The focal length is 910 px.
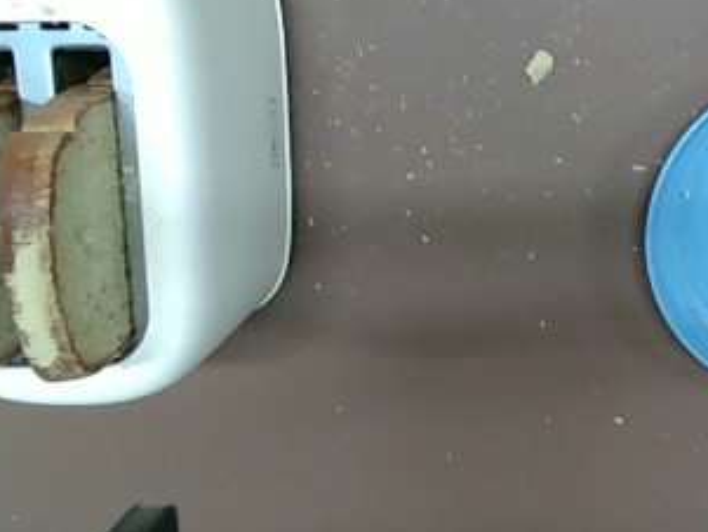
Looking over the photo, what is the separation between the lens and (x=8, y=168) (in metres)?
0.343

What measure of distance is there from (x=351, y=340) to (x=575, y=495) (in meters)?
0.174

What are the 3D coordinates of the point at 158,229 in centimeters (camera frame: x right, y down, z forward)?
(-8.1, -1.6, 40.7)

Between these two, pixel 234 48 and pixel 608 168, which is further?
pixel 608 168

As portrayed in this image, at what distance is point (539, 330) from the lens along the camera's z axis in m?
0.557

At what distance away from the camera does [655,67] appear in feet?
1.641

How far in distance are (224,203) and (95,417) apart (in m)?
0.249

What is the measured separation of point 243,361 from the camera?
0.597 m

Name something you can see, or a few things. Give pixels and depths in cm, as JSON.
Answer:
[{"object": "white toaster", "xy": [196, 123], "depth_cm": 40.7}]

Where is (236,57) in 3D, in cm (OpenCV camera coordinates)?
(-5.6, -10.1, 45.0)

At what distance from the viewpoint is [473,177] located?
1.765ft

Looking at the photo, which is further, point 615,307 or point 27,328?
point 615,307

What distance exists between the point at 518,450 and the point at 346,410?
0.365ft

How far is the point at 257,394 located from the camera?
0.602m

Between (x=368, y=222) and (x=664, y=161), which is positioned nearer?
(x=664, y=161)

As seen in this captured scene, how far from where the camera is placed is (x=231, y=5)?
447 mm

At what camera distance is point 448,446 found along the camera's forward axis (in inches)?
23.18

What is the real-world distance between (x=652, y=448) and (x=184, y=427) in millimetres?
297
